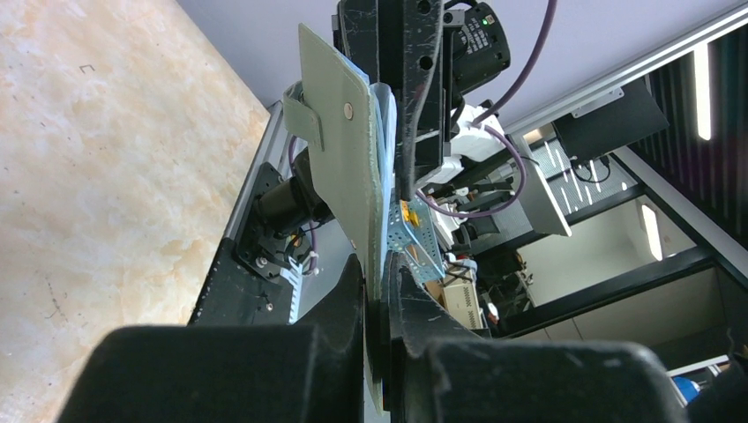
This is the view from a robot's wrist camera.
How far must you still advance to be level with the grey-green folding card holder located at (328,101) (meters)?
About 0.026 meters.
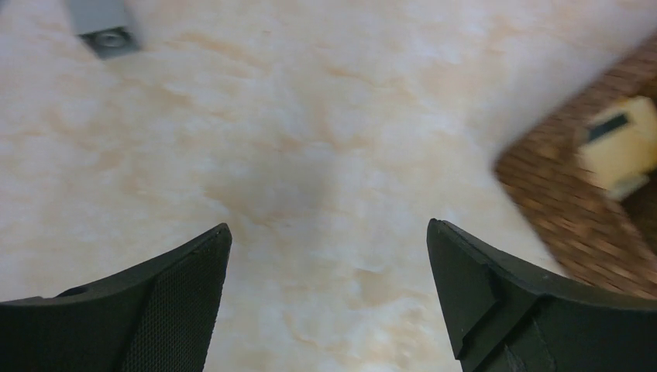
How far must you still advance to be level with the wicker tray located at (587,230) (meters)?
About 0.039 meters.
